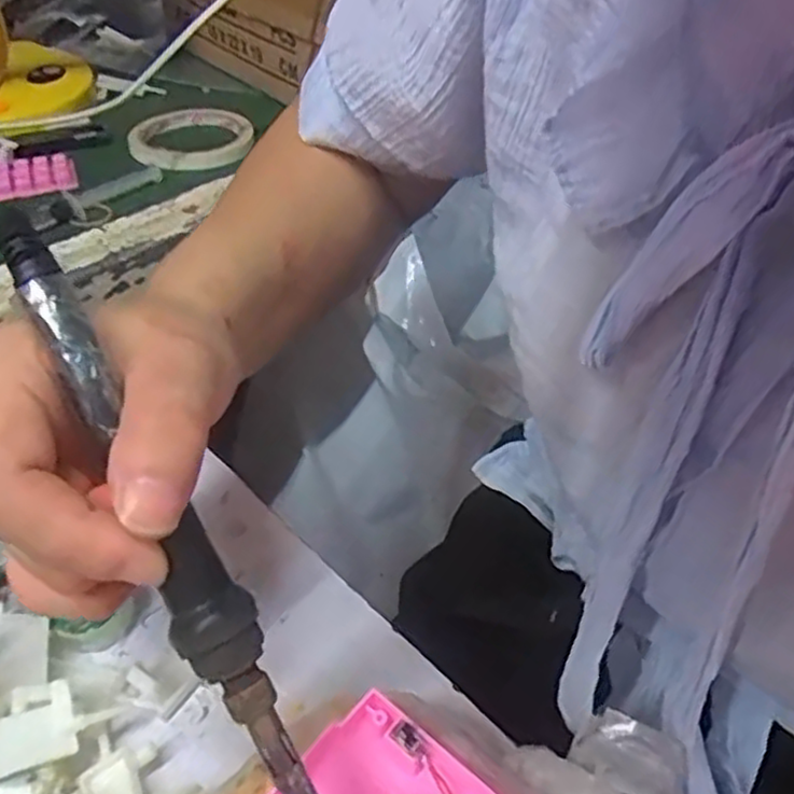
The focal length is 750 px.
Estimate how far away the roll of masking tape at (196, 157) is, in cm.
62.0
